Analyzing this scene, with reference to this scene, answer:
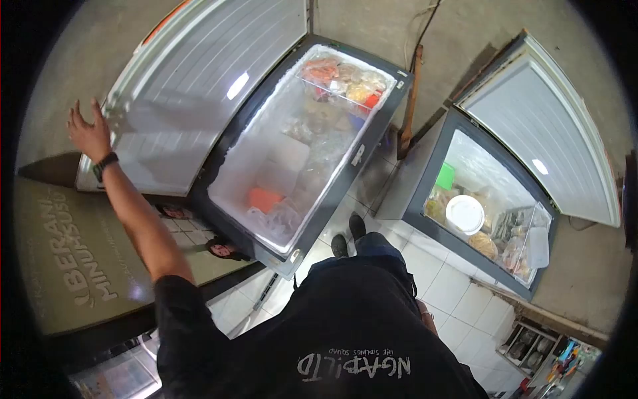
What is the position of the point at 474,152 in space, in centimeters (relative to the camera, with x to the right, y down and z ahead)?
(75.8, -24.9, 82.5)

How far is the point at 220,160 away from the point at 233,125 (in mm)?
165

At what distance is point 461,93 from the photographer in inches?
25.46

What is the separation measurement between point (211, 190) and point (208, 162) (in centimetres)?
12.7

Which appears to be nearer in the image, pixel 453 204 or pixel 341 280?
pixel 341 280

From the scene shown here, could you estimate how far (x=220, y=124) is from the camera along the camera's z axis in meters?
0.727

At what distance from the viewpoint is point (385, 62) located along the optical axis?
80.4 cm

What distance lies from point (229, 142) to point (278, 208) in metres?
0.428

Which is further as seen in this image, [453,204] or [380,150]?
[380,150]

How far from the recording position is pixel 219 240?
2.545ft

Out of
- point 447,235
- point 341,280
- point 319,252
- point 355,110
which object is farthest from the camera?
point 319,252

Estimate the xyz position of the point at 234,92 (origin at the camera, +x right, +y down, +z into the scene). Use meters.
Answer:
(-0.363, -0.428, 0.667)

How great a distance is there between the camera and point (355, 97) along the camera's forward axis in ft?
2.717

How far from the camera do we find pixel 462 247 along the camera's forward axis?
706 millimetres

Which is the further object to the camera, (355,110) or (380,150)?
(380,150)

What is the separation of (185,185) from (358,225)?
112.3cm

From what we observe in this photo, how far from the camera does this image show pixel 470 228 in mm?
874

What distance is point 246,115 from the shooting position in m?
0.803

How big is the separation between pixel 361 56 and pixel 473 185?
1.043m

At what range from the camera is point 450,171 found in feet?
3.382

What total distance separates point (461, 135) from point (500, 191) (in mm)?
531

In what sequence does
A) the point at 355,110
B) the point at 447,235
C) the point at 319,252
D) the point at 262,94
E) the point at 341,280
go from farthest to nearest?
the point at 319,252, the point at 355,110, the point at 262,94, the point at 447,235, the point at 341,280

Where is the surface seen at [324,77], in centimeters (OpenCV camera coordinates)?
(-0.8, -57.6, 83.1)
